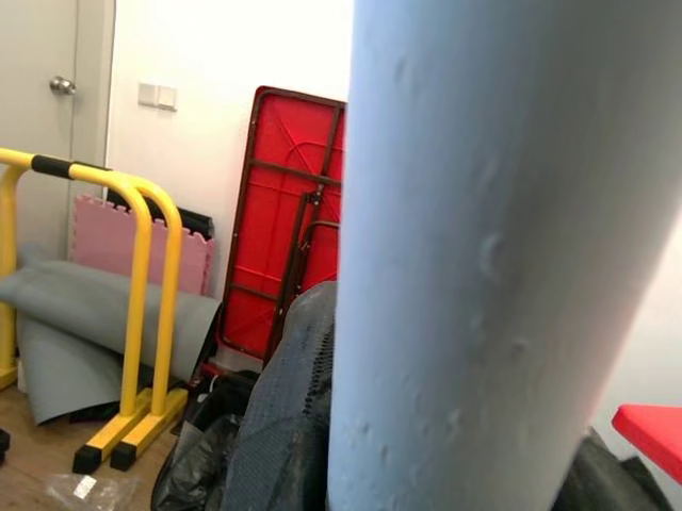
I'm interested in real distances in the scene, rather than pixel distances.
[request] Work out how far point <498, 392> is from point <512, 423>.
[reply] 0.5 cm.
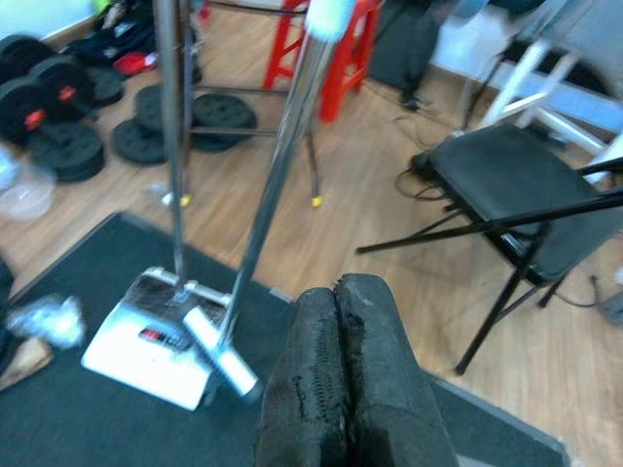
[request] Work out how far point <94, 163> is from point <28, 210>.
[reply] 19.8 cm.
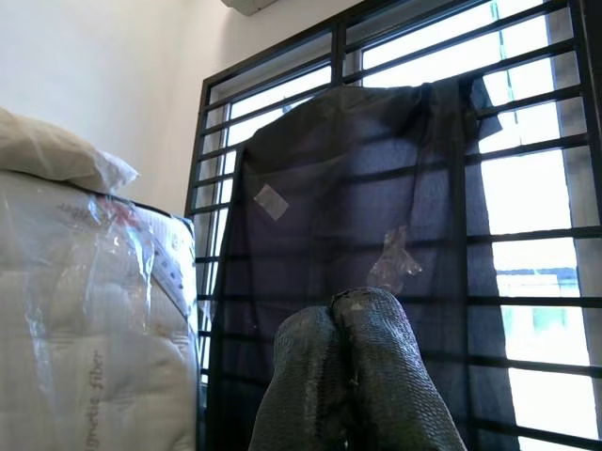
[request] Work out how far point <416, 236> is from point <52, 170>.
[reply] 76.3 cm.
